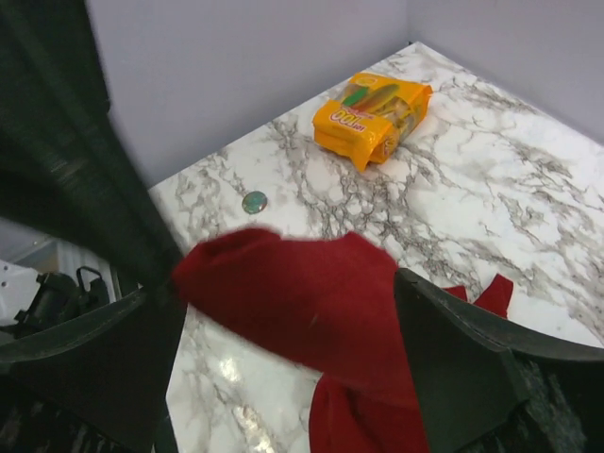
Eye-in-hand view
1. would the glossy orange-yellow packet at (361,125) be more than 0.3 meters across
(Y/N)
N
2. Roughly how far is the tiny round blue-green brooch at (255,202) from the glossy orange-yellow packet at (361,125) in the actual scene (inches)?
8.5 inches
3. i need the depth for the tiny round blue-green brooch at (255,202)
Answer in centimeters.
63.3 centimeters
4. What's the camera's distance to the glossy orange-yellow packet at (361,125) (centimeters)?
57.9 centimeters
